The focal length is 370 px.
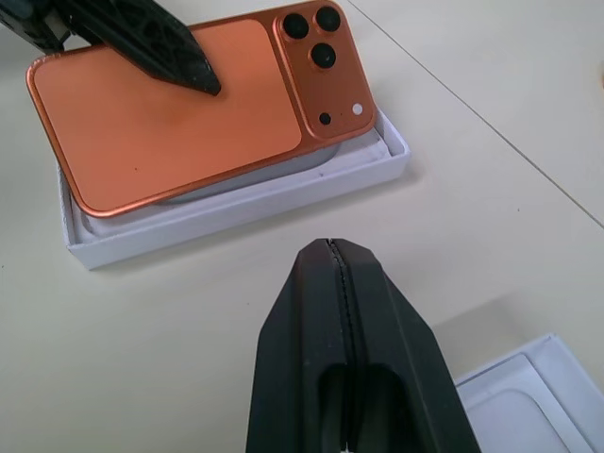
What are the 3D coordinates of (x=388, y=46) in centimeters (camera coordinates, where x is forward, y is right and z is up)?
(31.2, 7.7, 15.2)

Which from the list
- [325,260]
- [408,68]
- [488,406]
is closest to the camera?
[325,260]

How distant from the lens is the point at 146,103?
17.5 centimetres

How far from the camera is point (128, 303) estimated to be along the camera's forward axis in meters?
0.177

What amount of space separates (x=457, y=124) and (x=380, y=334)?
9.51 inches

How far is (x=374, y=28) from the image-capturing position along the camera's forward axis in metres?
0.326

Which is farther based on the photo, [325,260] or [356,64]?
[356,64]

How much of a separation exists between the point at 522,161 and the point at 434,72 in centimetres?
10.3

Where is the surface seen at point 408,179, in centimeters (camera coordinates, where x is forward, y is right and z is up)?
(23.1, 6.9, 2.9)

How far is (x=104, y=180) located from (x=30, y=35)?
0.072m

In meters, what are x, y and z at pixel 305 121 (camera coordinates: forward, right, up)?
(0.201, 0.004, 0.057)

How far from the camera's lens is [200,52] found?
0.174 metres

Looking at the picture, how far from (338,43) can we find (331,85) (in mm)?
24

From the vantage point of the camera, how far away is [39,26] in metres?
0.161

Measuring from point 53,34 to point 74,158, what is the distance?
58 millimetres

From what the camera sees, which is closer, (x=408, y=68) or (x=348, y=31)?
(x=348, y=31)

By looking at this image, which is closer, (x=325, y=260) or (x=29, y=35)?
(x=325, y=260)

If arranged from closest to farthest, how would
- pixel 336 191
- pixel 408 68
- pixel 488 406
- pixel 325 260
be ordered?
pixel 325 260
pixel 488 406
pixel 336 191
pixel 408 68

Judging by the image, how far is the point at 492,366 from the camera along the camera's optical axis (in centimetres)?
15.9

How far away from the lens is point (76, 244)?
0.183 m

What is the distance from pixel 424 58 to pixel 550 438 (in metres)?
0.275

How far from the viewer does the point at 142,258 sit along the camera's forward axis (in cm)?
18.9

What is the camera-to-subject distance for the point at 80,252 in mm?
173
